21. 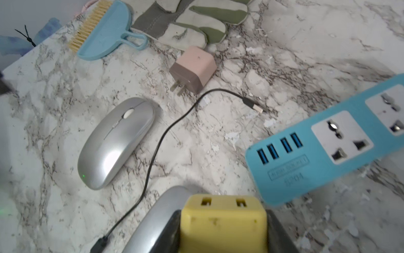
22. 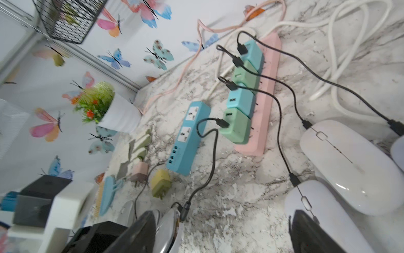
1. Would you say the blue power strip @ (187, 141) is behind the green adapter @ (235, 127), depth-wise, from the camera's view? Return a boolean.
true
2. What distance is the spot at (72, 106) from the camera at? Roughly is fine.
76 centimetres
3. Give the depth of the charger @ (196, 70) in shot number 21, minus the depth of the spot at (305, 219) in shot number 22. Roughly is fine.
12 centimetres
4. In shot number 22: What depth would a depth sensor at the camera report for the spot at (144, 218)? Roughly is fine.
9 centimetres
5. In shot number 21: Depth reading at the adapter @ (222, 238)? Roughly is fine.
8 centimetres
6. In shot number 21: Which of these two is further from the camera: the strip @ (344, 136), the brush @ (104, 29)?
the brush
